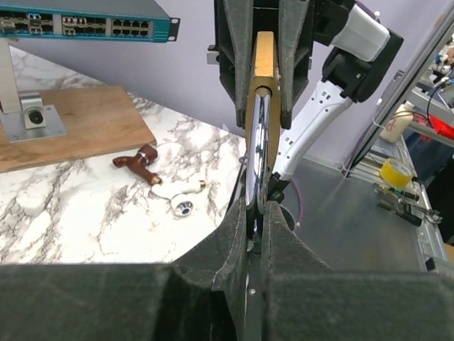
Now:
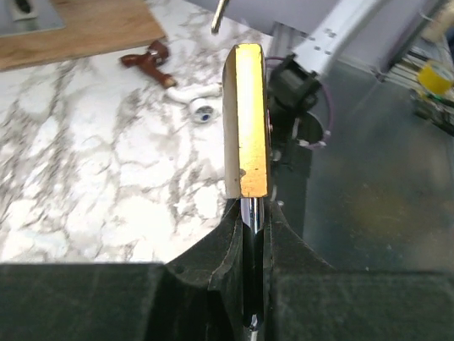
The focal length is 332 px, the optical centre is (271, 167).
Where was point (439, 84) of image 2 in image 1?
[398, 178]
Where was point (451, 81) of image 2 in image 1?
[410, 176]
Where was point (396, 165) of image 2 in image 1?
[364, 253]
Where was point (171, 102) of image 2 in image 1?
[155, 198]
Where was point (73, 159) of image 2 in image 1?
[60, 250]
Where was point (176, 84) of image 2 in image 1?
[161, 181]
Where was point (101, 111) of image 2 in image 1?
[90, 206]
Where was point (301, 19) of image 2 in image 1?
hidden
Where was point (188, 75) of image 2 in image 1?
[173, 174]
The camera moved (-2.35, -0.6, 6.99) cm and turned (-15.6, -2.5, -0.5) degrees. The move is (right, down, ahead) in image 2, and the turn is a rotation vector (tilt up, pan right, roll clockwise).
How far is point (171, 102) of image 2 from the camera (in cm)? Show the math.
In image 1: (155, 198)
Lens distortion: small
With the camera's turn undone = (155, 198) rotated by (15.6, 2.5, 0.5) degrees = (170, 106)
Disparity in y = 106 − 102 = 4 px, too small to triangulate
Depth by eye ≈ 60.2 cm
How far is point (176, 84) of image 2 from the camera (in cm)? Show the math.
In image 1: (161, 181)
Lens distortion: small
With the camera's turn undone = (161, 181) rotated by (15.6, 2.5, 0.5) degrees = (175, 89)
Disparity in y = 89 − 84 = 5 px, too small to triangulate
Depth by eye ≈ 61.1 cm
